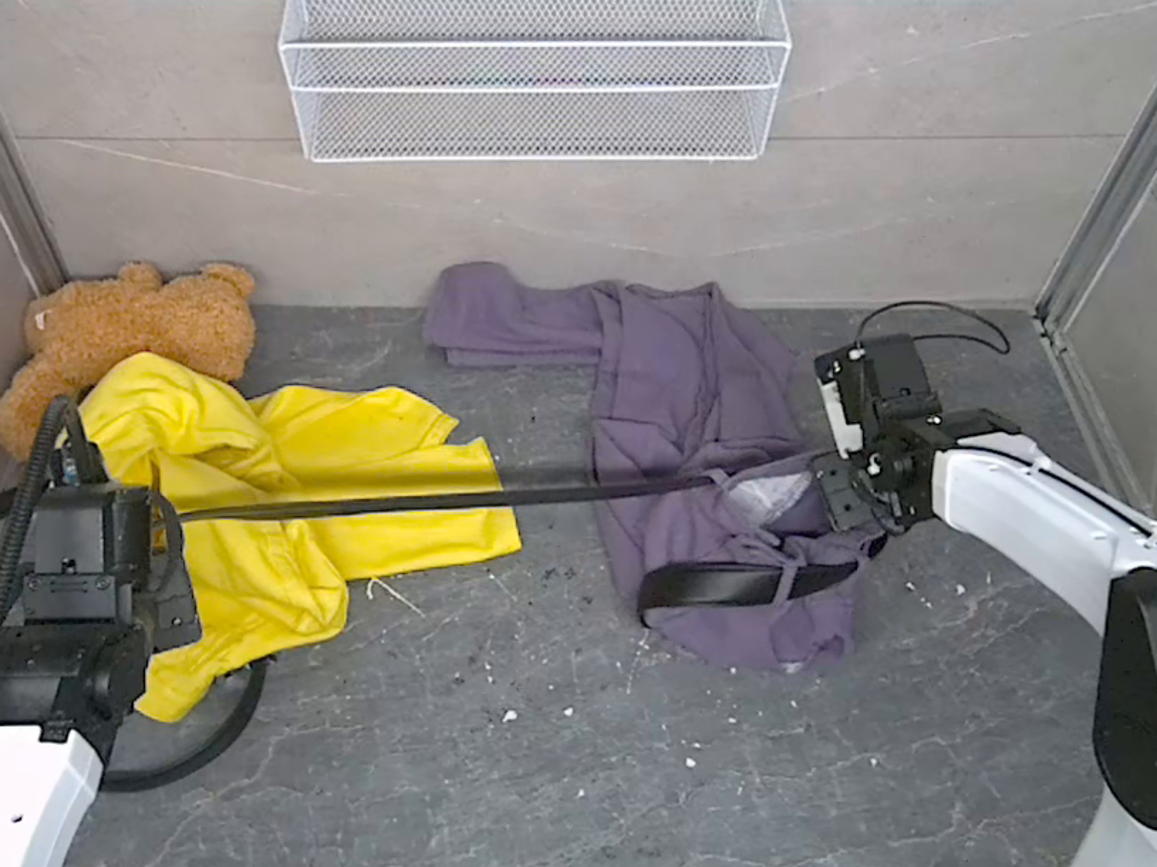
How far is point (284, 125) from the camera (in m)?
0.93
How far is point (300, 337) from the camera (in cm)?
120.9
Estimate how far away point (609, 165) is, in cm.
109.8
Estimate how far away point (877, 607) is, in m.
0.99
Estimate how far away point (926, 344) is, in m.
1.21
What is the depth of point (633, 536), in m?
0.99
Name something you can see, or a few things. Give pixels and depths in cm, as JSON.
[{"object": "white wire mesh basket", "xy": [404, 85], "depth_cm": 95.1}]
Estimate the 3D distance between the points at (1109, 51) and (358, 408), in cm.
83.8
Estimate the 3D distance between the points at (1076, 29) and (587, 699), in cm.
78.8
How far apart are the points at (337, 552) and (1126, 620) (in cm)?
69.9
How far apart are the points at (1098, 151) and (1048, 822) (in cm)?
68.2
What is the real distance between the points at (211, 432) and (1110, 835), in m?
0.74
